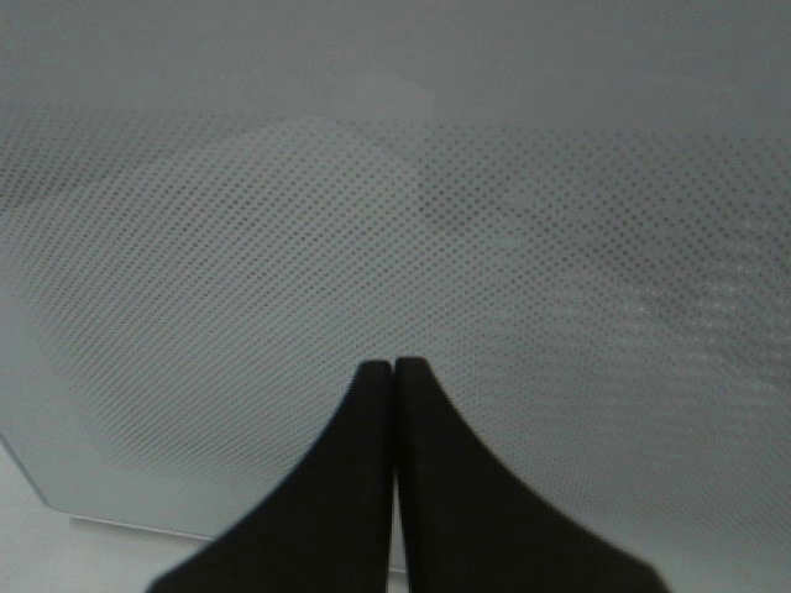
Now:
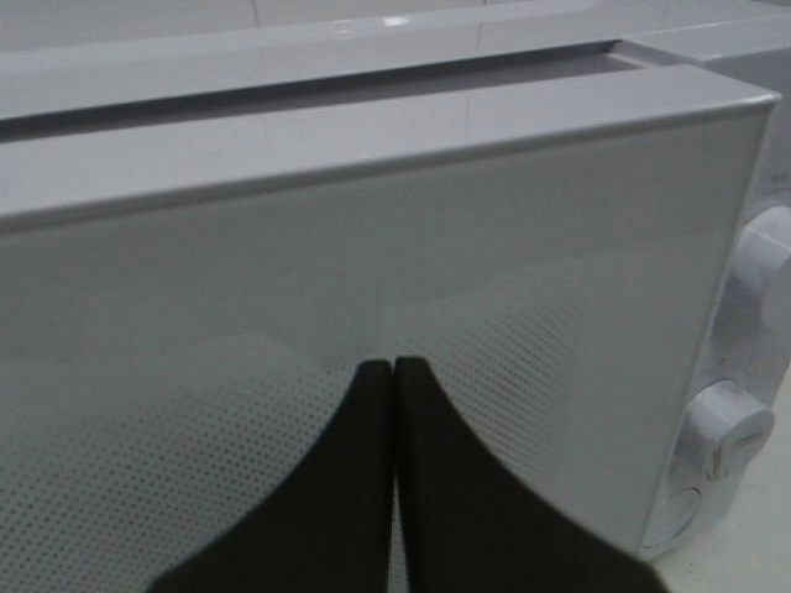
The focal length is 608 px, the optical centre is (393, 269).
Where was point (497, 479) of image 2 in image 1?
on the gripper
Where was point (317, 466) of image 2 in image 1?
on the gripper
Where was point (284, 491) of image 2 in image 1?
on the gripper
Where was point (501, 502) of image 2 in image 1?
on the gripper
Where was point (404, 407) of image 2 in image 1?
on the gripper
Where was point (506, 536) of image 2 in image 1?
on the gripper
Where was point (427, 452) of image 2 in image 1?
on the gripper
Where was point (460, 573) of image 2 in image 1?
on the gripper
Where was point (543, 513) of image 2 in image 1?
on the gripper
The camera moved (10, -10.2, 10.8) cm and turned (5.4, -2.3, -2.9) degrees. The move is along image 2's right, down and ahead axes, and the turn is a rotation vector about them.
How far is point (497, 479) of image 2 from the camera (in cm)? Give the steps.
Match in image 1: it moves with the camera, so can't triangulate
Estimated depth ~ 7.7 cm
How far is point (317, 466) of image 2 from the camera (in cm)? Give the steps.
Match in image 1: it moves with the camera, so can't triangulate
Estimated depth ~ 8.2 cm
